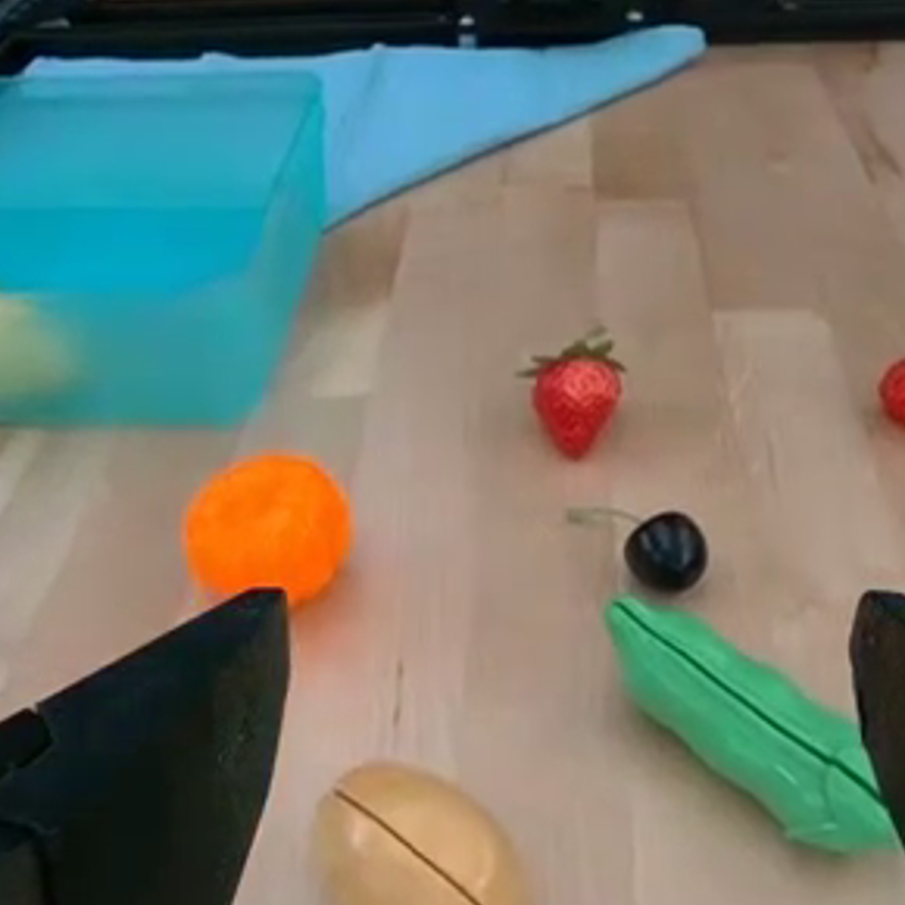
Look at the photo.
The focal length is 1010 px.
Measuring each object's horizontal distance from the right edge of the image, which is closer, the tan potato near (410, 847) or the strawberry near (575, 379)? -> the strawberry
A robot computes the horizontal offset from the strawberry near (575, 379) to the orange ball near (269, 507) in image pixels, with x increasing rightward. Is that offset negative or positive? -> negative
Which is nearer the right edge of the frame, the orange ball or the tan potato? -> the tan potato
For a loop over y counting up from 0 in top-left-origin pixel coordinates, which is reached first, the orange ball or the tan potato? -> the orange ball
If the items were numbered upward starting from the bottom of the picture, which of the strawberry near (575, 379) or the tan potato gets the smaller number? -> the tan potato
